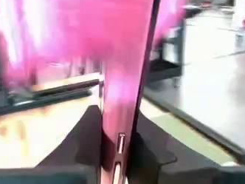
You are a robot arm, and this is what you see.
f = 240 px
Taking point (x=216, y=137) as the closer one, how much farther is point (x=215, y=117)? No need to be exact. About 67 in.
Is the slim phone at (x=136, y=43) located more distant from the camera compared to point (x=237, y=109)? No.
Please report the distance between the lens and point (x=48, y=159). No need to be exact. About 2 in.
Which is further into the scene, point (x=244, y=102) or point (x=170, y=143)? Point (x=244, y=102).
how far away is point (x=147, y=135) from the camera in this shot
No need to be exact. About 3 in.
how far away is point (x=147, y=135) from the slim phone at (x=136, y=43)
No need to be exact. About 1 in.
